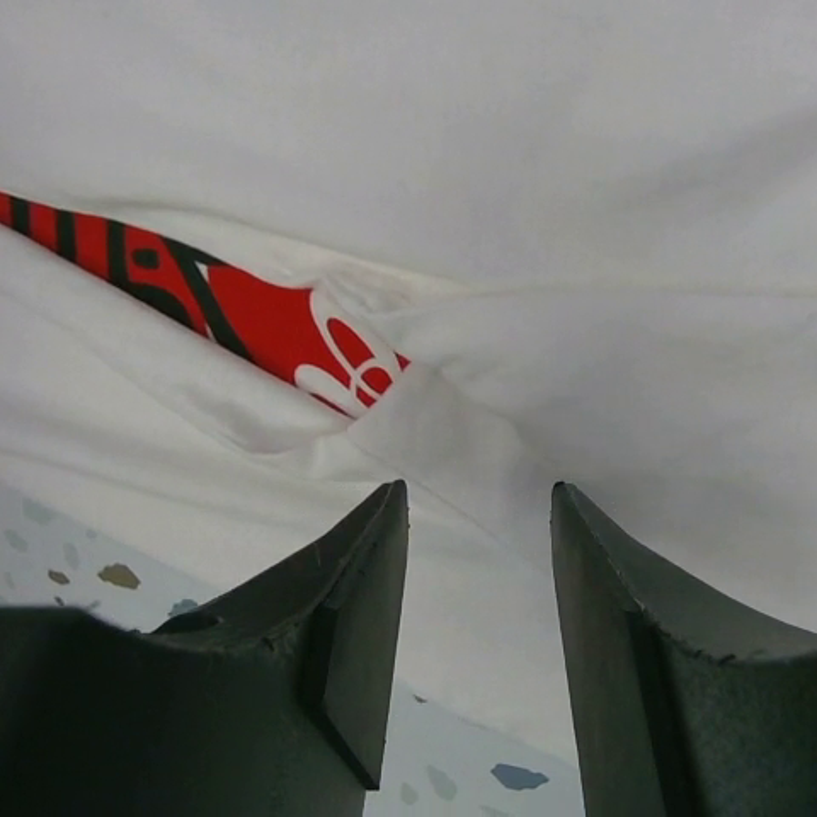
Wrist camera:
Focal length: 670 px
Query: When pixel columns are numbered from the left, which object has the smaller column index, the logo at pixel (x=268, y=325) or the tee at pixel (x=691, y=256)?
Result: the logo
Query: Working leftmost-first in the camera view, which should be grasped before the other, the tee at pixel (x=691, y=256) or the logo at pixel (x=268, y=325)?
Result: the logo
